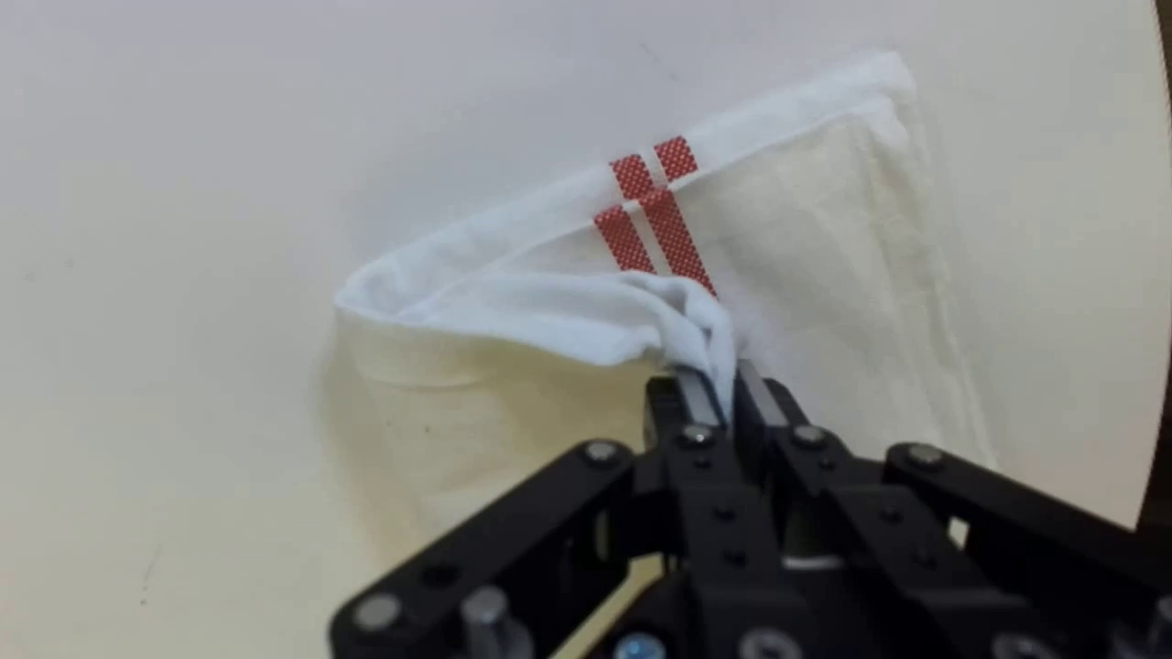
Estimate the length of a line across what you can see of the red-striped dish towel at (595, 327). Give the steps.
True span ≈ 19.5 cm
Edge pixels: (364, 375), (937, 257)
Apparent span = √((937 - 364)² + (375 - 257)²) = 585 px
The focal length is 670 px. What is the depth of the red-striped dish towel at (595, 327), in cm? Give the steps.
Depth = focal length × true span / apparent span = 670 × 19.5 / 585 = 22.3 cm
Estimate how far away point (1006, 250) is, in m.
0.234
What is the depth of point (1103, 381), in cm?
25.5
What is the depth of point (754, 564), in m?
0.088
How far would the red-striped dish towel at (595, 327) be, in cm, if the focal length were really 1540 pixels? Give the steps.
Depth = focal length × true span / apparent span = 1540 × 19.5 / 585 = 51.3 cm
